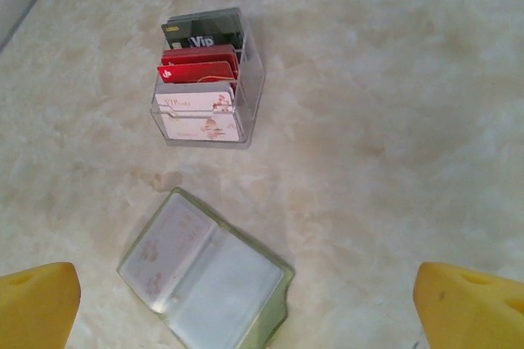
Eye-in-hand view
* **jaw tip to the card holder located at (225, 125) distance:** 0.27 m
* **fingertip distance (the red card located at (213, 70)):** 0.27 m
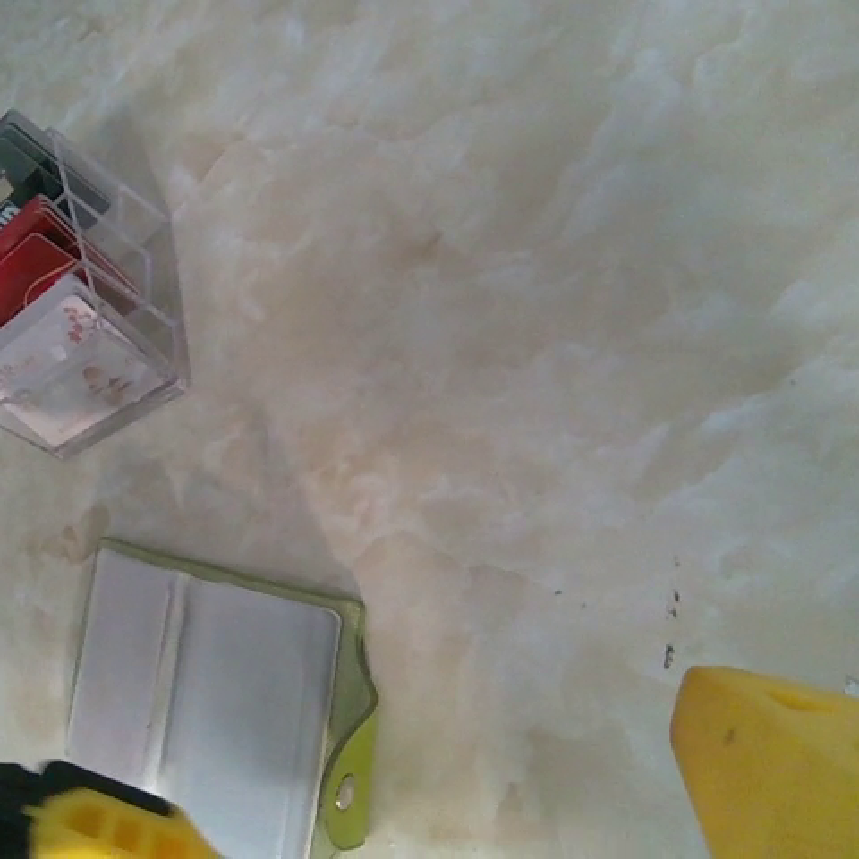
* **jaw tip to the red card located at (33, 263) distance:** 0.27 m
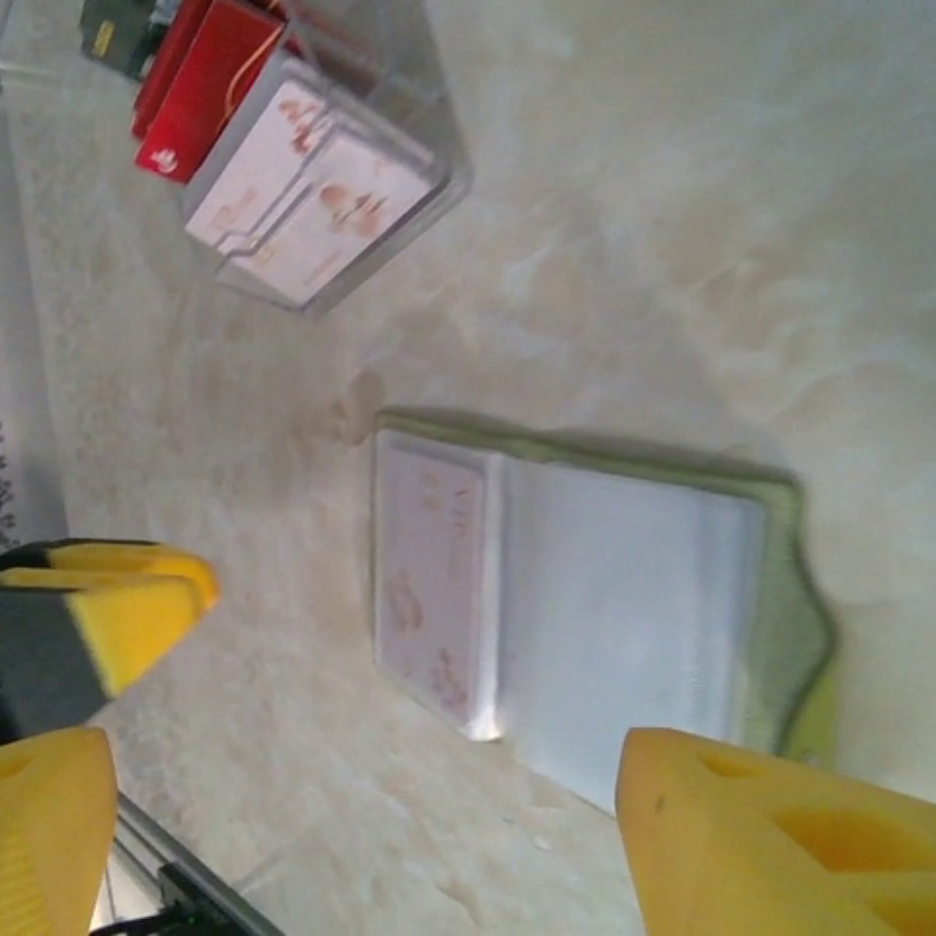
* **jaw tip to the red card located at (234, 39) distance:** 0.22 m
